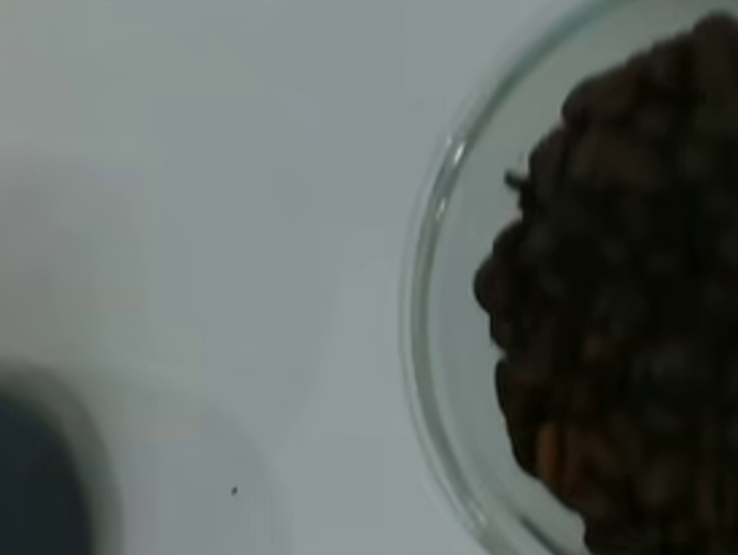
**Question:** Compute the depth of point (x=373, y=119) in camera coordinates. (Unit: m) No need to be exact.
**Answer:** 0.34 meters

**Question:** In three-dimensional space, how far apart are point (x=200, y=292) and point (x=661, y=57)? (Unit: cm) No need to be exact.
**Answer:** 17 centimeters

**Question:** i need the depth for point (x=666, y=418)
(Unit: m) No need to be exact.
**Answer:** 0.21 meters

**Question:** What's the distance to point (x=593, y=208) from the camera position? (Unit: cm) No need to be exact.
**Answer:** 22 centimeters

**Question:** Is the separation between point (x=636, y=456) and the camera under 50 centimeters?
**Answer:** yep

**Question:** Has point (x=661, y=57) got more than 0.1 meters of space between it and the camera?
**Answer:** yep

